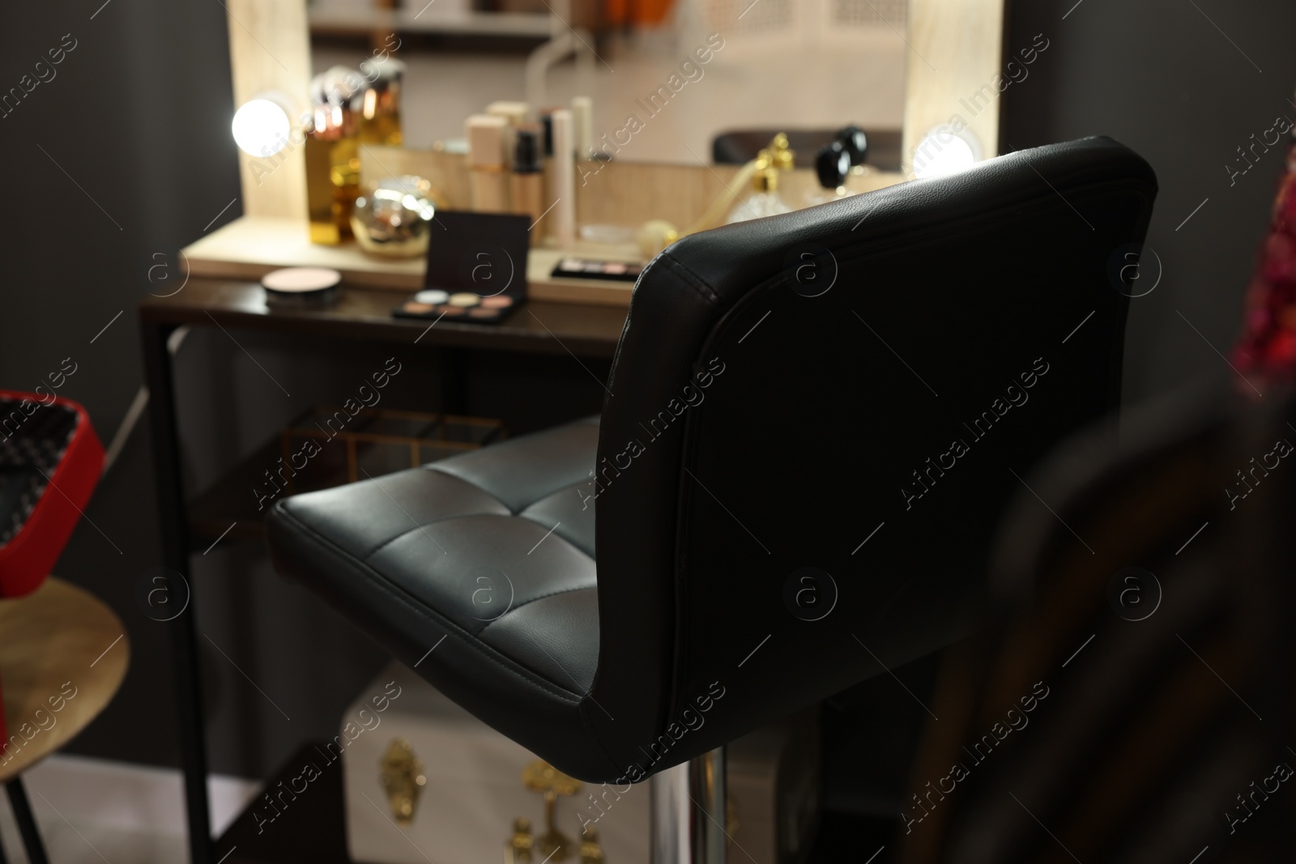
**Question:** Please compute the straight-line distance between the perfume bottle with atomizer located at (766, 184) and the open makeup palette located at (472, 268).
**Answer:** 0.28 m.

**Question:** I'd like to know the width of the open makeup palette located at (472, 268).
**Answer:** 0.10 m.

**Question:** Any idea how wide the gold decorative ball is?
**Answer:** 0.08 m.

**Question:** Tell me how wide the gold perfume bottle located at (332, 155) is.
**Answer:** 0.05 m.

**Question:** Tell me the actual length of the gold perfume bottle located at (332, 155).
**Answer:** 0.16 m.

